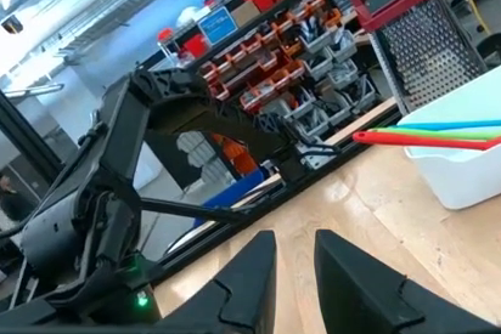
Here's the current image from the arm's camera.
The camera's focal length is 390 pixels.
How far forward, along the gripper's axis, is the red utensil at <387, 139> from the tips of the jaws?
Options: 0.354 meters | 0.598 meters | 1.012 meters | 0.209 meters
0.354 meters
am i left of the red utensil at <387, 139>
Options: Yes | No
Yes
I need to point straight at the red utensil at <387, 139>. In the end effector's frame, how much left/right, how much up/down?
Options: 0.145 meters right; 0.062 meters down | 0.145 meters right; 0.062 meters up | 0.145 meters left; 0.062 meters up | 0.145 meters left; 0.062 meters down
0.145 meters right; 0.062 meters down
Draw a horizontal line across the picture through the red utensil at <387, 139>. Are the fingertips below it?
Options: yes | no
yes
